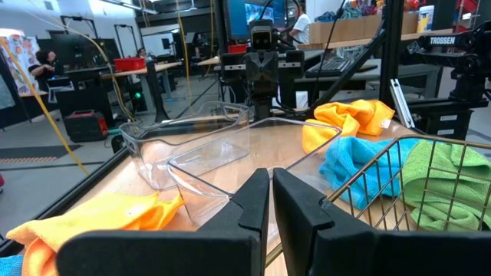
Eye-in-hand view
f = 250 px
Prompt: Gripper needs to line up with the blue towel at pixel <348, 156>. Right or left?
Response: right

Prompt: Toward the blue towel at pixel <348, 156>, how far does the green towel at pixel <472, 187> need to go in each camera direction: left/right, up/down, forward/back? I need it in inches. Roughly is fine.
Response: left by 5, up by 1, forward by 4

